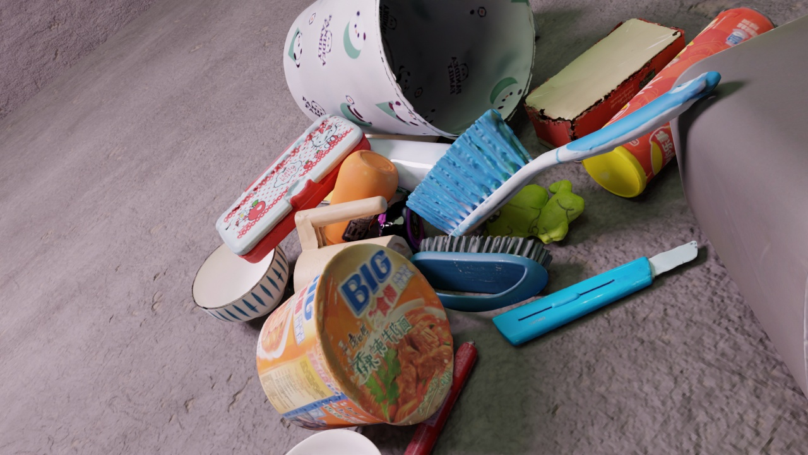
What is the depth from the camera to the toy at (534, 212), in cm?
58.8
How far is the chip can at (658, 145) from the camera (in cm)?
56.9
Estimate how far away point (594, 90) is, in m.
0.60
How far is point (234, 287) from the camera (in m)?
0.66
